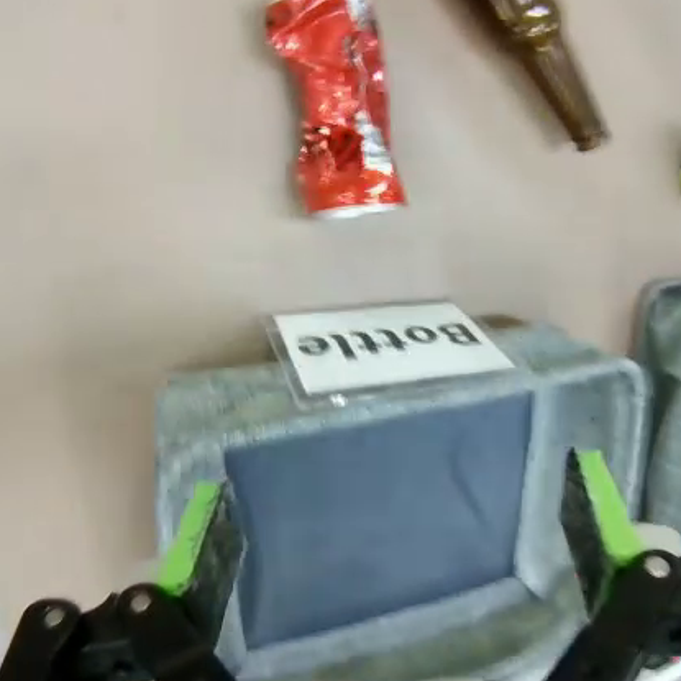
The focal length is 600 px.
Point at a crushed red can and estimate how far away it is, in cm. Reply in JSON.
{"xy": [320, 20], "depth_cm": 26.5}
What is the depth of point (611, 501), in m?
0.104
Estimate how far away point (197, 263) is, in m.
0.313
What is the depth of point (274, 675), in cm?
34.6
